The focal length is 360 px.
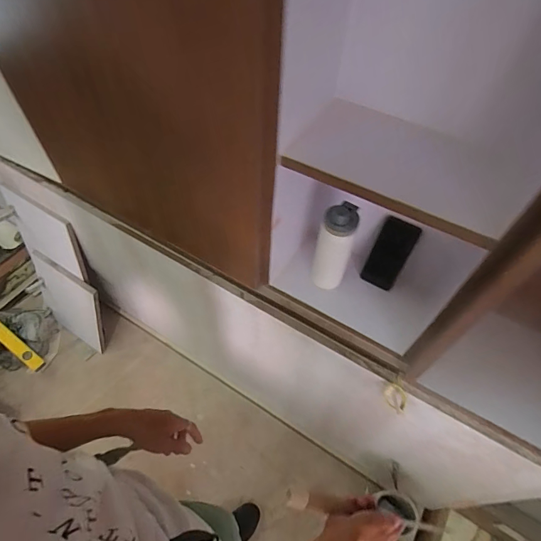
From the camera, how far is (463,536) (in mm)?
1018

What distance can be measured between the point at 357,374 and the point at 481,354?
0.306m

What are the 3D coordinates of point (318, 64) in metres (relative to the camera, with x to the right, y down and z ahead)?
(0.082, -0.355, 0.637)

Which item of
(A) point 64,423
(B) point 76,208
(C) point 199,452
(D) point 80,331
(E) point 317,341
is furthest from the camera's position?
(D) point 80,331

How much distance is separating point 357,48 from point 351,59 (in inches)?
0.90

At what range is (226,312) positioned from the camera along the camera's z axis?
0.935 meters

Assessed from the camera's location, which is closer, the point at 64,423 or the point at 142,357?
the point at 64,423

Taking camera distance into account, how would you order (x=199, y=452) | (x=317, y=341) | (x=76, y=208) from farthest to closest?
(x=199, y=452)
(x=76, y=208)
(x=317, y=341)

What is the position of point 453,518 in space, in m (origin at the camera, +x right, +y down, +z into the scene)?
(0.542, 0.739, 1.068)

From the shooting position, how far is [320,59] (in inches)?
24.69

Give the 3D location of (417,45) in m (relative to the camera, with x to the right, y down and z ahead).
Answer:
(0.248, -0.380, 0.632)

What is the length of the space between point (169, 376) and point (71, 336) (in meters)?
0.486

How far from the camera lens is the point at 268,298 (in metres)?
0.836

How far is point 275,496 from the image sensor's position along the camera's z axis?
1185 mm

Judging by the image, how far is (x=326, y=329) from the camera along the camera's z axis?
80.5 centimetres

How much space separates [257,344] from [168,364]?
2.042 feet

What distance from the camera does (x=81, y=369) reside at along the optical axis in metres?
1.429

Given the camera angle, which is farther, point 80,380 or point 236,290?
point 80,380

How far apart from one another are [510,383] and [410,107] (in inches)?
24.63

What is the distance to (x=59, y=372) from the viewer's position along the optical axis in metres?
1.411

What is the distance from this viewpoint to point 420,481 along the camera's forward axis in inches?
40.62

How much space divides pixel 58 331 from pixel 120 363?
1.087 ft

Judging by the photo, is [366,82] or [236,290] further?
[236,290]
